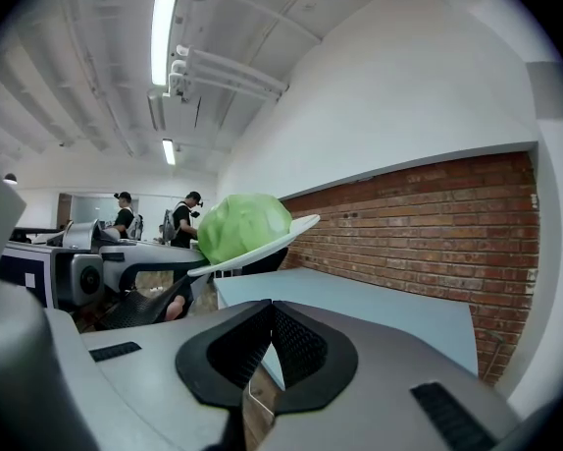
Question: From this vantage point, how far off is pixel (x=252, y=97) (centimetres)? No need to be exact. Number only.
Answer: 185

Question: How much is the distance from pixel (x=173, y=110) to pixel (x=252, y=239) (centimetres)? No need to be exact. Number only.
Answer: 269

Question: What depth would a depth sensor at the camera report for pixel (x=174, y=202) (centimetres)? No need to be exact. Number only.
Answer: 387

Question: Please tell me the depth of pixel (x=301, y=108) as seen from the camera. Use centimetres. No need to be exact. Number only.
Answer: 120

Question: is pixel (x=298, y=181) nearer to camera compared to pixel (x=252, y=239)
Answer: Nope.

